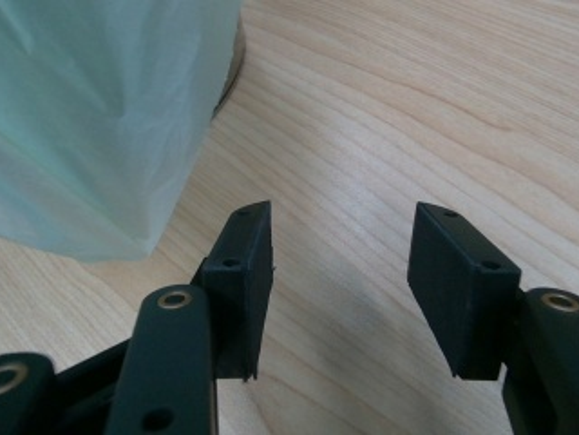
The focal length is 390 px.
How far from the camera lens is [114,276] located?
138 millimetres

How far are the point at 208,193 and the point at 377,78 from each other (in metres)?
0.087

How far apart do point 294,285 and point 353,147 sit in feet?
0.195

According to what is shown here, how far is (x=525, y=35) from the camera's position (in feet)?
0.560

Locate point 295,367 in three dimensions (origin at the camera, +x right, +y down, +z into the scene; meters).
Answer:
(0.002, 0.045, 0.118)

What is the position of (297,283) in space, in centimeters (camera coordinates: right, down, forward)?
(0.3, 2.2, 13.0)

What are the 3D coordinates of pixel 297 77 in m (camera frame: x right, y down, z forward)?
(0.004, -0.062, 0.173)

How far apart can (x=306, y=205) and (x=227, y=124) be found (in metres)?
0.052

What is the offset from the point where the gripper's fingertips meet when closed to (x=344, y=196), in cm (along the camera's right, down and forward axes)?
(0.7, -1.4, 3.1)

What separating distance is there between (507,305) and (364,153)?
9.1 centimetres

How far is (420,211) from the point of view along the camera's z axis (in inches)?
3.64

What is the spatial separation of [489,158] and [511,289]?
3.51 inches

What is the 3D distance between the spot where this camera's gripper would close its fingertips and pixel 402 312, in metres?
0.034

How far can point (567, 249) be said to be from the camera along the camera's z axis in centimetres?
12.5

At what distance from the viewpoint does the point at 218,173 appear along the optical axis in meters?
0.154

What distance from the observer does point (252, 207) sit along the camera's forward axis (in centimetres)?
9.7

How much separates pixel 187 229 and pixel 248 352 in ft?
0.256

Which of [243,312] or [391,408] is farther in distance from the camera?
[391,408]

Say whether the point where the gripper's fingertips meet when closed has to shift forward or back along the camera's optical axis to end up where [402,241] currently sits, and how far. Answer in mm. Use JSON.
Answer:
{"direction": "forward", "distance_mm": 20}

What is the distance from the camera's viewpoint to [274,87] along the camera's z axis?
0.562ft

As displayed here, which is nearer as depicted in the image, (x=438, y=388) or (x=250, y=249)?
(x=250, y=249)

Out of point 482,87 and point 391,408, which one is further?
point 482,87

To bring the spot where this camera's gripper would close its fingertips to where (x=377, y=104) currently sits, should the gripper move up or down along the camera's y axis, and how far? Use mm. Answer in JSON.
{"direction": "up", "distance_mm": 53}

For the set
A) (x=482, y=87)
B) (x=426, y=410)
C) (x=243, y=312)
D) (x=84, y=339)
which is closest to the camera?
(x=243, y=312)

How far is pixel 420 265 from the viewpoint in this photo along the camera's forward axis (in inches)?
3.63

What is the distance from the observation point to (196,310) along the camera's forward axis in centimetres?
6.6

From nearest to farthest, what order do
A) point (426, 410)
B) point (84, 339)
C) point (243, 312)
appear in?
point (243, 312) < point (426, 410) < point (84, 339)
